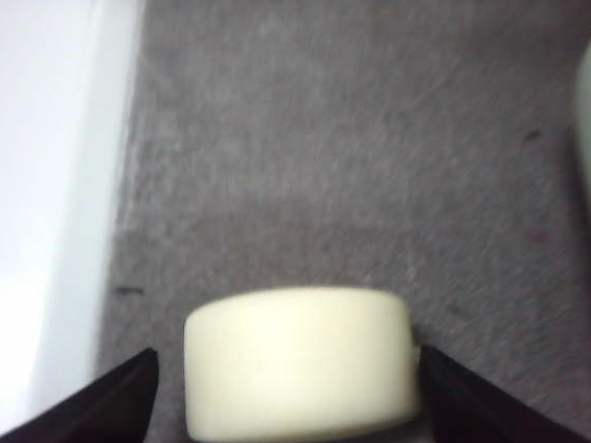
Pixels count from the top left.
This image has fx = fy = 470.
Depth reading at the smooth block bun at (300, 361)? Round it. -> roughly 4 inches
